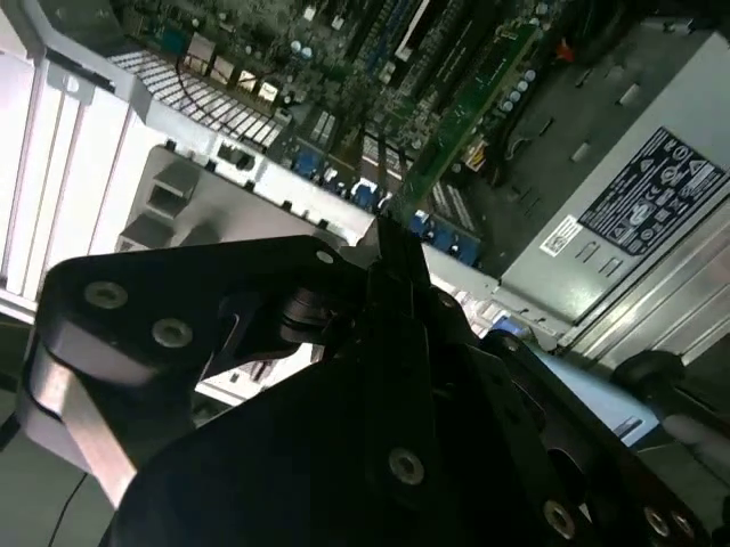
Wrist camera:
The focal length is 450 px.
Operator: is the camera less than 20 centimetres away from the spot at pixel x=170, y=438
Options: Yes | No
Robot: Yes
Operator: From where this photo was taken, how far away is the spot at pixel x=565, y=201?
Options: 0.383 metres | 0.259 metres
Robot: 0.259 metres
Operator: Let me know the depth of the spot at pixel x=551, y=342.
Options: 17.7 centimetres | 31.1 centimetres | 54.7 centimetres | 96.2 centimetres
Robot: 31.1 centimetres
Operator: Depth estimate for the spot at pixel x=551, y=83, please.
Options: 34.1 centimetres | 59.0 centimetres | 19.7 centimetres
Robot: 34.1 centimetres
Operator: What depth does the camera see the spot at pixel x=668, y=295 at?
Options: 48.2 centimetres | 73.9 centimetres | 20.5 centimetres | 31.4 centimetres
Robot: 48.2 centimetres
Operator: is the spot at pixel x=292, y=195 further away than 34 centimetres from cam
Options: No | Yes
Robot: No
